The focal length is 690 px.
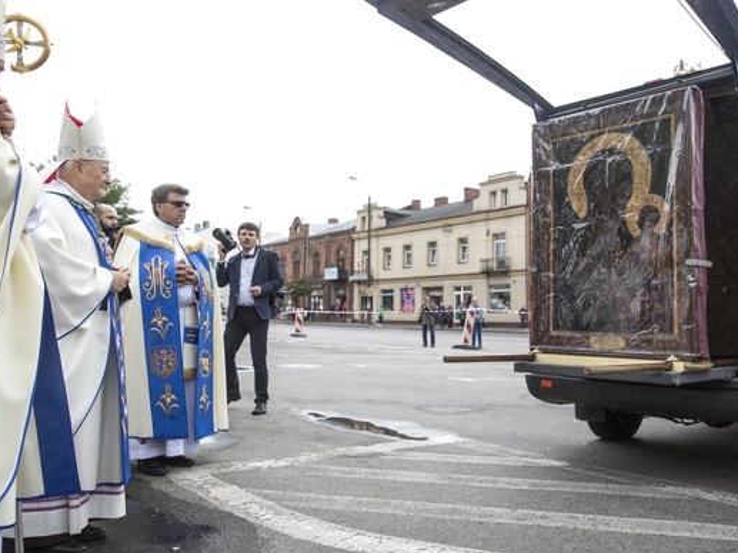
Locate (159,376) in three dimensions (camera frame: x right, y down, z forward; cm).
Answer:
(-137, 66, 460)

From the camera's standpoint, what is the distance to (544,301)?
535 cm

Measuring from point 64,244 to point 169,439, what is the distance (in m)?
1.84

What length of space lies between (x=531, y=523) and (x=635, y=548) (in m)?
0.56

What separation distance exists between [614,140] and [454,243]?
45.8 metres

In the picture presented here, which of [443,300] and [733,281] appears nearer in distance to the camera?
[733,281]

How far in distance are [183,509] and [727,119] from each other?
490cm

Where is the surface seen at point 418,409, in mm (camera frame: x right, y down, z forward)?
(567, 1505, 7735)

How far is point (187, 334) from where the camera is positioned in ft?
16.1

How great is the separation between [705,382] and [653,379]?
40 centimetres

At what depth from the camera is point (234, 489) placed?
4.24 metres

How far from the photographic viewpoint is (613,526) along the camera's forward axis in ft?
11.5

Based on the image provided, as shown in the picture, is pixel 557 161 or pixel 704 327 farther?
pixel 557 161

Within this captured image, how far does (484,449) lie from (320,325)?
4410 centimetres

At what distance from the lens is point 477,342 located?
23278 millimetres

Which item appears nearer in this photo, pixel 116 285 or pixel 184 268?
pixel 116 285

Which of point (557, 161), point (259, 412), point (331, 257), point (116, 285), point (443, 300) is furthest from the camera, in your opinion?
point (331, 257)

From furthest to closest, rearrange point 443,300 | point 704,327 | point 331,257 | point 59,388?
point 331,257, point 443,300, point 704,327, point 59,388

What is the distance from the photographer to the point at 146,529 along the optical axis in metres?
3.54

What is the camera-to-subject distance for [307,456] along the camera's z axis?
518cm

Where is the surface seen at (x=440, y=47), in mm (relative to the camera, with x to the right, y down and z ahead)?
(546, -1747, 5203)

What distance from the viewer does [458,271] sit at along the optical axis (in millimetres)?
49867

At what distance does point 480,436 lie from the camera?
19.9 ft
